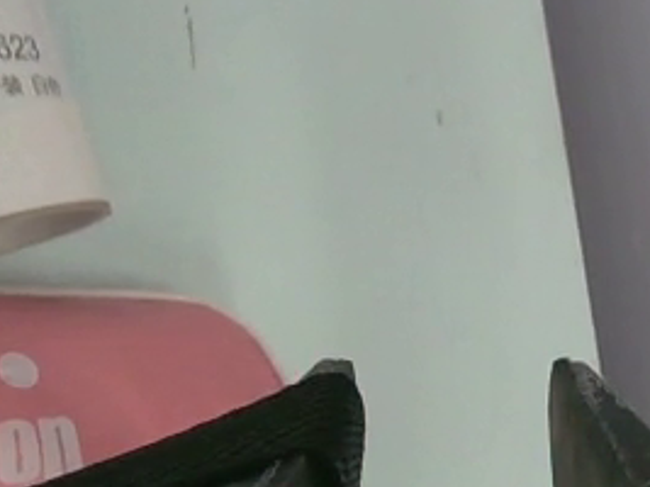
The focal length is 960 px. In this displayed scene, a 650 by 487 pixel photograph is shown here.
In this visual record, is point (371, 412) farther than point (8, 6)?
Yes

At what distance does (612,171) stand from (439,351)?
218 millimetres

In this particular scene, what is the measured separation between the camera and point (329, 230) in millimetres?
403

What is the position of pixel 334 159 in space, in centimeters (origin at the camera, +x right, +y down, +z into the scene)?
(0.4, -3.7, 41.5)

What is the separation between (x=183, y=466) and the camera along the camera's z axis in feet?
0.330

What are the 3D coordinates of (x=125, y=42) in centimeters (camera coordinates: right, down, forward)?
(-7.2, -7.4, 36.1)

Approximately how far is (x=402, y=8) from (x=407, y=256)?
127mm

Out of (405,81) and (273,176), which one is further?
(405,81)

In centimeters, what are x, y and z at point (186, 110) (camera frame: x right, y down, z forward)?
(-5.2, -5.1, 37.1)

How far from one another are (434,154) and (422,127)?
1.4 cm

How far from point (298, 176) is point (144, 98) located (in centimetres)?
7.1

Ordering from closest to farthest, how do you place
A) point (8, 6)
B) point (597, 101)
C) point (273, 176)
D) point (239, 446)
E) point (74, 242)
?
1. point (239, 446)
2. point (8, 6)
3. point (74, 242)
4. point (273, 176)
5. point (597, 101)

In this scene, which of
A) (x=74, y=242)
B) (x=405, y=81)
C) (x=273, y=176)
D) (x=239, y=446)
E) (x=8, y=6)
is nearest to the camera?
(x=239, y=446)

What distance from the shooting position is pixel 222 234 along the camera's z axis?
1.209 ft

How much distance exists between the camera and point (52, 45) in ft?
0.910

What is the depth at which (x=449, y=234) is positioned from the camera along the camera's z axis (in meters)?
0.451

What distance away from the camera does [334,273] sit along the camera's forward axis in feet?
1.311

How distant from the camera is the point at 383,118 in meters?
0.440

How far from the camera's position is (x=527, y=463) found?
45.1 centimetres

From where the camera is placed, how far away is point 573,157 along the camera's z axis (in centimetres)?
60.0

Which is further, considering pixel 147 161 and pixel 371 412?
pixel 371 412

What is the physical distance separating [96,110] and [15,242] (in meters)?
0.063

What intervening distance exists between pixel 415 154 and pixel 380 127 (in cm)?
2.3
